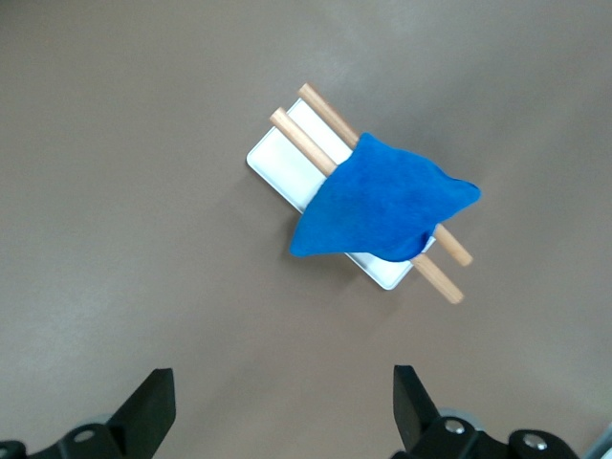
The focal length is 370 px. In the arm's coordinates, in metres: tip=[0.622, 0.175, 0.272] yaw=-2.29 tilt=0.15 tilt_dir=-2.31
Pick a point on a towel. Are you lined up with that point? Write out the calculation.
Towel: pixel (381, 205)
Where the gripper would land: (264, 265)
Gap right in the picture ≈ 0.095 m
Gap up in the picture ≈ 0.071 m
Picture right, in the arm's axes = (cos(yaw), sin(yaw)) = (cos(-2.29), sin(-2.29)) = (-0.659, -0.752)
Picture up, in the arm's axes = (-sin(yaw), cos(yaw)) = (0.752, -0.659)
Move = gap right × picture right + gap up × picture up = 0.095 × (-0.659, -0.752) + 0.071 × (0.752, -0.659) = (-0.009, -0.118) m
Goal = tip + move = (0.622, 0.175) + (-0.009, -0.118) = (0.613, 0.057) m
Distance to move = √((-0.009)² + (-0.118)²) = 0.118 m
Lined up (within 0.02 m)? 0.118 ≥ 0.02, so no
